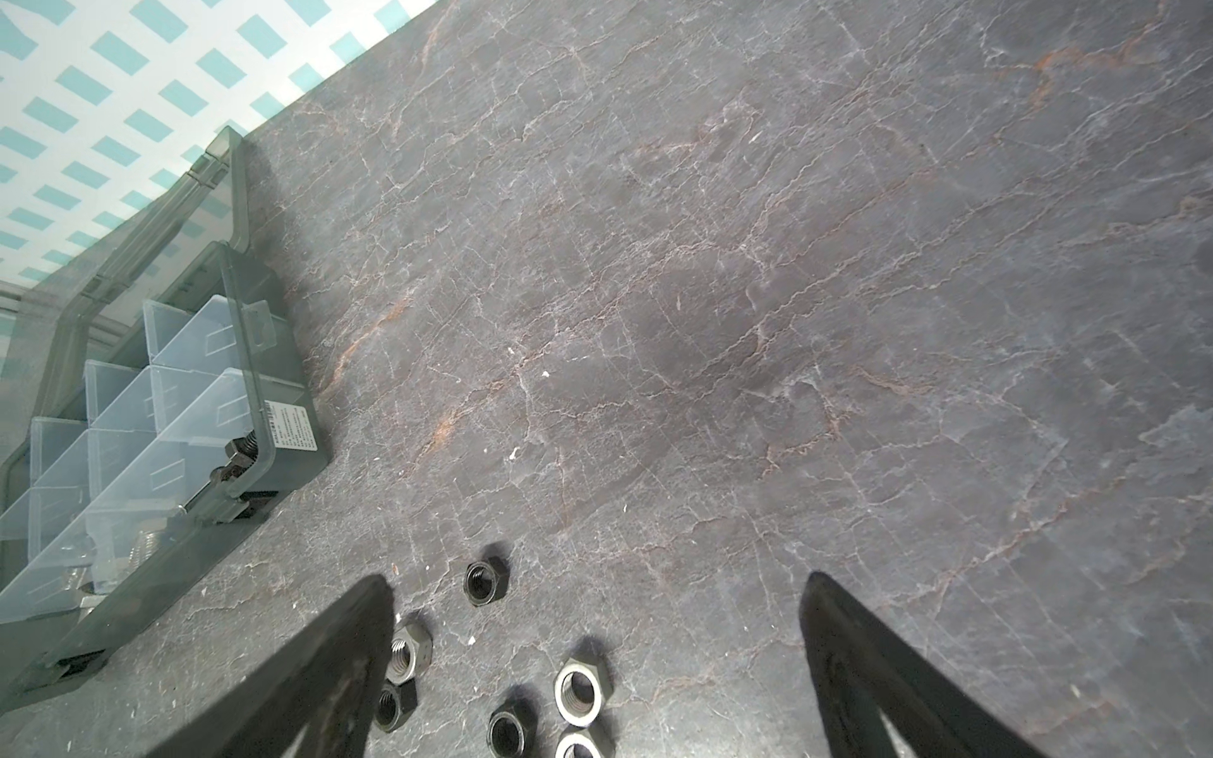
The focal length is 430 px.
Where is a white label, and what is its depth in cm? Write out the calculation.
Pixel: (292, 435)
Opposite edges: (286, 403), (296, 449)
Size in the image = sqrt((296 - 286)**2 + (449 - 403)**2) = 47 px
Actual size ~ 3.2 cm
Depth = focal length * actual size / size in the image = 430 * 3.2 / 47 = 29.3 cm
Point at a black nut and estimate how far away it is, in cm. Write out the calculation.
Pixel: (486, 577)
Opposite edges: (463, 588), (508, 574)
Size in the image = sqrt((508 - 463)**2 + (588 - 574)**2) = 47 px
Actual size ~ 2.6 cm
Depth = focal length * actual size / size in the image = 430 * 2.6 / 47 = 23.8 cm
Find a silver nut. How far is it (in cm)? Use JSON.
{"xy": [583, 683], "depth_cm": 20.4}
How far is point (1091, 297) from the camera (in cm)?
17.1
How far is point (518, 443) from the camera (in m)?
0.249
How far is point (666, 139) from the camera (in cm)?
26.3
